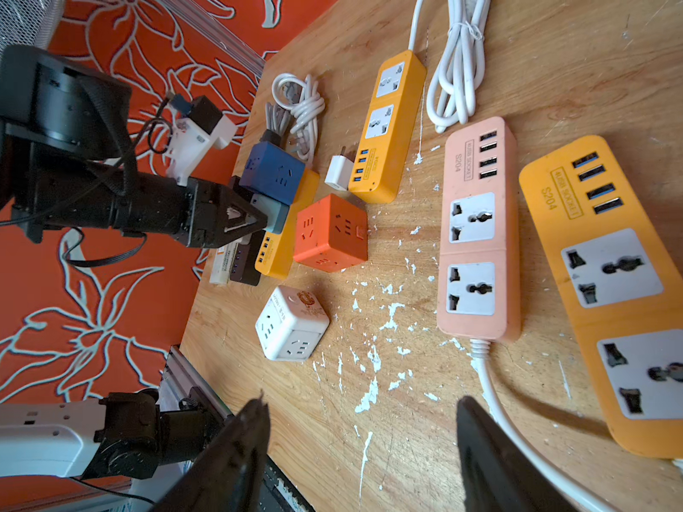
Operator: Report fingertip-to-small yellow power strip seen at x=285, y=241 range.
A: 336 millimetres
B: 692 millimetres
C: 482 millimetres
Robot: A
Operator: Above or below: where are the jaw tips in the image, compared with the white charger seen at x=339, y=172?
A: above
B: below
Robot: B
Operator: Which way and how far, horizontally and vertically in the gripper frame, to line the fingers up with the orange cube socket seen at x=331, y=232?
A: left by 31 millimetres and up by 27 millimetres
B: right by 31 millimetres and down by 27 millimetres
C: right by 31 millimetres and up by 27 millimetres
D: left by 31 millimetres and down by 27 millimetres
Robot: D
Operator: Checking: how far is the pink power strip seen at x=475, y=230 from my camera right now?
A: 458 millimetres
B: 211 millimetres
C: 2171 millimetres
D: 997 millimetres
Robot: B
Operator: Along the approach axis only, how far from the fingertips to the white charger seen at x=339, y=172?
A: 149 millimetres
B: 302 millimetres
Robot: B
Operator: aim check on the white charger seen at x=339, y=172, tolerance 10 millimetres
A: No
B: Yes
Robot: A
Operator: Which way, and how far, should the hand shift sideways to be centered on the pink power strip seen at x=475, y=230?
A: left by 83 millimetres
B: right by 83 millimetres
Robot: B
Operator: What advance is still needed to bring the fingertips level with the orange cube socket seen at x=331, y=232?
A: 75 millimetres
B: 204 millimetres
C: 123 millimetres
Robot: B
